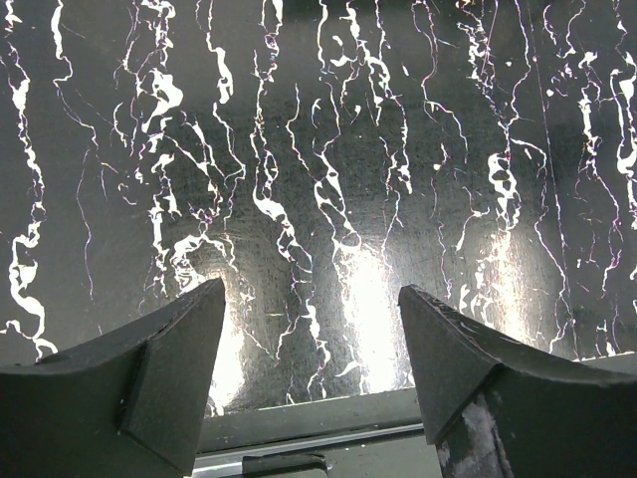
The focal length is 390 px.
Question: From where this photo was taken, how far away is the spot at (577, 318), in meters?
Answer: 0.361 m

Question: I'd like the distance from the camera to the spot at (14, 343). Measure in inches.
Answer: 12.8 in

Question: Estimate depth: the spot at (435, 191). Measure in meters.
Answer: 0.358 m

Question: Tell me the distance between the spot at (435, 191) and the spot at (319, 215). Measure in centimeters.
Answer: 10.9 cm

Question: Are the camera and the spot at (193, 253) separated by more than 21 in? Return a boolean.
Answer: false

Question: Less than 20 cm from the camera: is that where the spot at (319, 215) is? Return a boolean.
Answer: false

